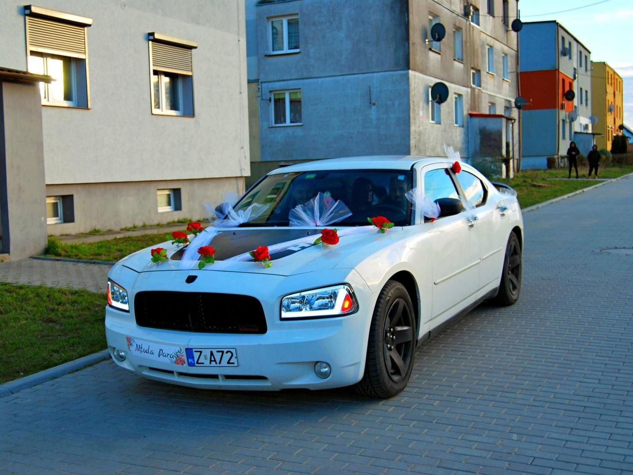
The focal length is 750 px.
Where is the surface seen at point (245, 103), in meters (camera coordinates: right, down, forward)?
(-1.70, -3.18, 17.75)

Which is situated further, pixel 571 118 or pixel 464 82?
pixel 571 118

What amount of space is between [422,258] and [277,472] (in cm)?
214

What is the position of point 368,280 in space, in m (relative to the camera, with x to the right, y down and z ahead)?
(0.33, 0.27, 4.65)

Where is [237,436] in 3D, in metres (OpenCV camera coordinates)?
(-0.47, 1.17, 4.38)

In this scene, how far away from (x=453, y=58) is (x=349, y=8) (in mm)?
5678

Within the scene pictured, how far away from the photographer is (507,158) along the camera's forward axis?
30.0m

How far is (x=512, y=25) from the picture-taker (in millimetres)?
38083

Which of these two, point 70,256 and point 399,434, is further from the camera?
point 70,256

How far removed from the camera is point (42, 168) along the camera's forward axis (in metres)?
11.1

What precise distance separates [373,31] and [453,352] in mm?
21780

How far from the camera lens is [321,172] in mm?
6348

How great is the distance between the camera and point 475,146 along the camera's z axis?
105ft

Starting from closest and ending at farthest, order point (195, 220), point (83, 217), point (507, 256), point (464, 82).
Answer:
1. point (507, 256)
2. point (83, 217)
3. point (195, 220)
4. point (464, 82)

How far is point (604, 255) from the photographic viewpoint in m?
11.3

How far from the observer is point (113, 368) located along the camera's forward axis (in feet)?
19.3

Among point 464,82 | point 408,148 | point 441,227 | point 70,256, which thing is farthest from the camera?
point 464,82

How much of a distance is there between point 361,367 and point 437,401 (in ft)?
2.16

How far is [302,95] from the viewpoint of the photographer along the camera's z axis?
27.8 meters

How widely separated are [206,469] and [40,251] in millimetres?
8227

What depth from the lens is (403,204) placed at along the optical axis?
19.4ft

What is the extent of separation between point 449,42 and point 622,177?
12.4 meters

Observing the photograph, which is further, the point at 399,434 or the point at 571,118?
the point at 571,118
